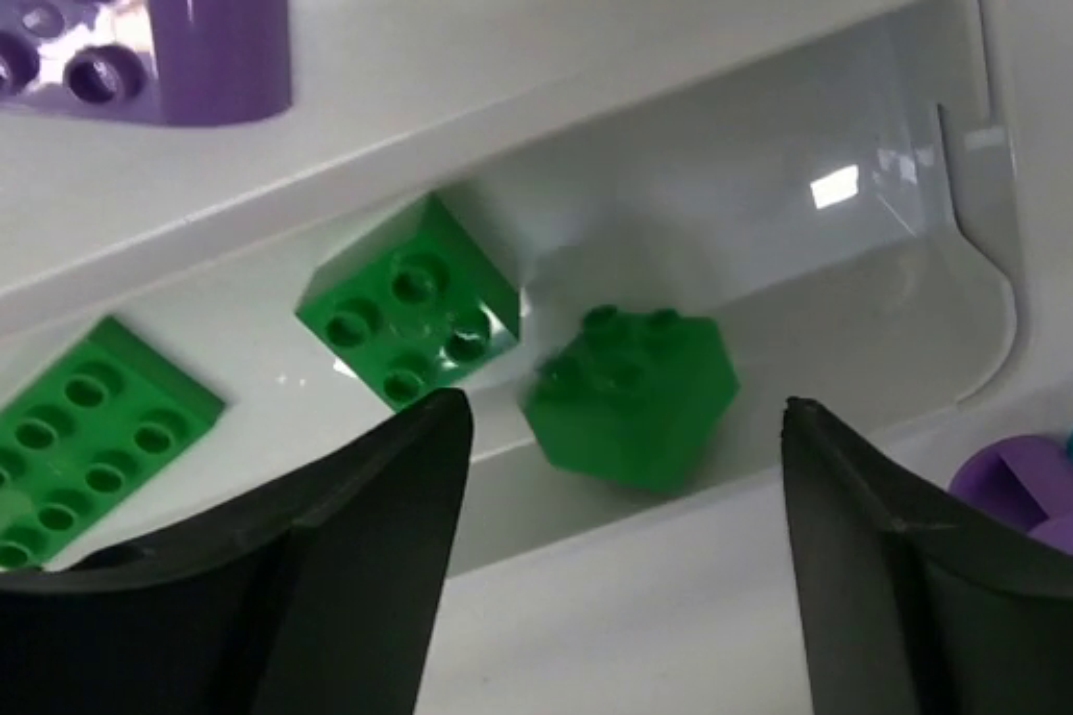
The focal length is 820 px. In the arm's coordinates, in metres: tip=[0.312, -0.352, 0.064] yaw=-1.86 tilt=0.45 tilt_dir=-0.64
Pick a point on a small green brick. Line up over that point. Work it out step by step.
Small green brick: at (111, 411)
Going straight down, the gripper lands at: (609, 375)
Offset right in the picture ≈ -0.105 m
Offset up in the picture ≈ -0.013 m
Picture right, in the arm's axes = (cos(yaw), sin(yaw)) = (cos(-1.86), sin(-1.86)) = (-0.285, -0.958)
Picture up, in the arm's axes = (-sin(yaw), cos(yaw)) = (0.958, -0.285)
Move = offset right × picture right + offset up × picture up = -0.105 × (-0.285, -0.958) + (-0.013) × (0.958, -0.285) = (0.017, 0.104) m
Goal = tip + move = (0.312, -0.352) + (0.017, 0.104) = (0.329, -0.248) m
Distance to move = √(0.017² + 0.104²) = 0.105 m
Lined up before moving (within 0.02 m)? 0.105 ≥ 0.02, so no
